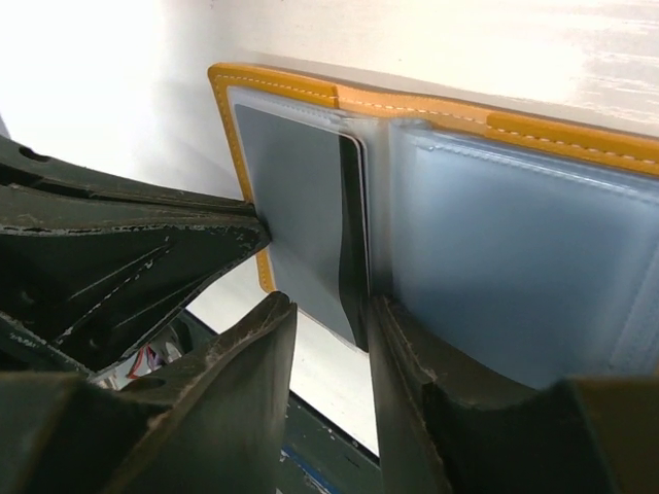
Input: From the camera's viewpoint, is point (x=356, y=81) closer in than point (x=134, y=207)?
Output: Yes
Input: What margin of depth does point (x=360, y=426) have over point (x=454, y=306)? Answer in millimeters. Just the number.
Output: 95
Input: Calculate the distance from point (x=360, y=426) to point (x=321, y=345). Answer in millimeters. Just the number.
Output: 44
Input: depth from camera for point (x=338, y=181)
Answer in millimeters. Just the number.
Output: 130
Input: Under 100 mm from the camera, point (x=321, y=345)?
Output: No
